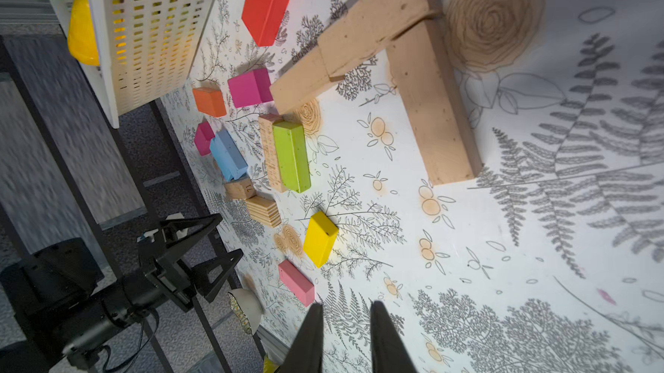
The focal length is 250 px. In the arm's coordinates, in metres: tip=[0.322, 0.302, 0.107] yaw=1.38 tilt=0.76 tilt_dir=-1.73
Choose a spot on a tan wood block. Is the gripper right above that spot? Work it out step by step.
Tan wood block: at (421, 67)
Spot straight below the gripper: (450, 206)
Gap right in the picture ≈ -0.023 m
Gap up in the picture ≈ 0.074 m
Picture right, in the arm's axes = (cos(yaw), sin(yaw)) = (cos(1.38), sin(1.38)) = (0.190, 0.982)
Picture up, in the arm's axes = (-sin(yaw), cos(yaw)) = (-0.982, 0.190)
Move = gap right × picture right + gap up × picture up = -0.023 × (0.190, 0.982) + 0.074 × (-0.982, 0.190) = (-0.077, -0.009) m
New position = tip + move = (0.322, 0.302) + (-0.077, -0.009) = (0.245, 0.293) m
Distance to move = √((-0.077)² + (-0.009)²) = 0.078 m
Lined up (within 0.02 m)? 0.078 ≥ 0.02, so no
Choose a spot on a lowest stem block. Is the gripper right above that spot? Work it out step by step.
Lowest stem block: at (288, 133)
Spot straight below the gripper: (450, 206)
Gap right in the picture ≈ -0.140 m
Gap up in the picture ≈ 0.015 m
Picture right, in the arm's axes = (cos(yaw), sin(yaw)) = (cos(1.38), sin(1.38)) = (0.190, 0.982)
Picture up, in the arm's axes = (-sin(yaw), cos(yaw)) = (-0.982, 0.190)
Move = gap right × picture right + gap up × picture up = -0.140 × (0.190, 0.982) + 0.015 × (-0.982, 0.190) = (-0.041, -0.135) m
New position = tip + move = (0.322, 0.302) + (-0.041, -0.135) = (0.281, 0.167) m
Distance to move = √((-0.041)² + (-0.135)²) = 0.141 m
Lined up (within 0.02 m)? 0.141 ≥ 0.02, so no
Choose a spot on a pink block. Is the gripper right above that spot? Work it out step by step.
Pink block: at (248, 86)
Spot straight below the gripper: (450, 206)
Gap right in the picture ≈ -0.197 m
Gap up in the picture ≈ 0.045 m
Picture right, in the arm's axes = (cos(yaw), sin(yaw)) = (cos(1.38), sin(1.38)) = (0.190, 0.982)
Picture up, in the arm's axes = (-sin(yaw), cos(yaw)) = (-0.982, 0.190)
Move = gap right × picture right + gap up × picture up = -0.197 × (0.190, 0.982) + 0.045 × (-0.982, 0.190) = (-0.082, -0.185) m
New position = tip + move = (0.322, 0.302) + (-0.082, -0.185) = (0.240, 0.117) m
Distance to move = √((-0.082)² + (-0.185)²) = 0.202 m
Lined up (within 0.02 m)? 0.202 ≥ 0.02, so no
